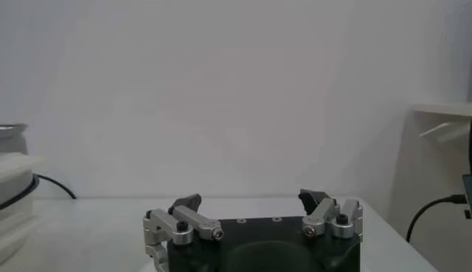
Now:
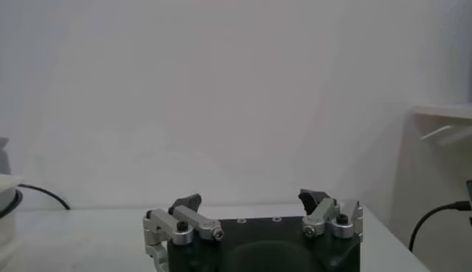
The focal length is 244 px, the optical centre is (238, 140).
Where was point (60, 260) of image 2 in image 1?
[69, 245]
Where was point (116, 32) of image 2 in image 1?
[124, 26]
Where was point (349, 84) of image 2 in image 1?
[352, 81]
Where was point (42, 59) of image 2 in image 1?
[51, 51]
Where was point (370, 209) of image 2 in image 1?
[369, 204]
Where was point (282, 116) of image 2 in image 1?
[285, 111]
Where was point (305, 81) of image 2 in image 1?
[309, 78]
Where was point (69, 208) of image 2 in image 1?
[75, 198]
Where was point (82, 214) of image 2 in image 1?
[88, 204]
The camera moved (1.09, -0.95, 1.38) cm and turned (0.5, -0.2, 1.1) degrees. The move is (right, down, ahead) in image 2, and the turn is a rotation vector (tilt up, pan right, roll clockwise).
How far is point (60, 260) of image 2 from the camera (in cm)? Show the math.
Same point in image 1: (69, 245)
Lens distortion: small
Corrected for the turn = (69, 245) rotated by (-0.5, 0.2, -1.1) degrees = (72, 251)
Parallax in x = 72 - 60 = 12 px
Pixels from centre = 72 - 238 = -166 px
Depth = (focal length * move right - pixels from centre * move ahead) / parallax = (244 * 1.09 - (-166) * 1.38) / 12 = (265.96 - (-229.08)) / 12 = 495.04 / 12 = 41.3 cm
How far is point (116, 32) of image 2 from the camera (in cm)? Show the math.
Same point in image 1: (124, 26)
Lens distortion: small
Corrected for the turn = (124, 26) rotated by (-0.5, 0.2, -1.1) degrees = (123, 31)
Parallax in x = 123 - 116 = 7 px, too small to triangulate
Depth: about 53.1 cm
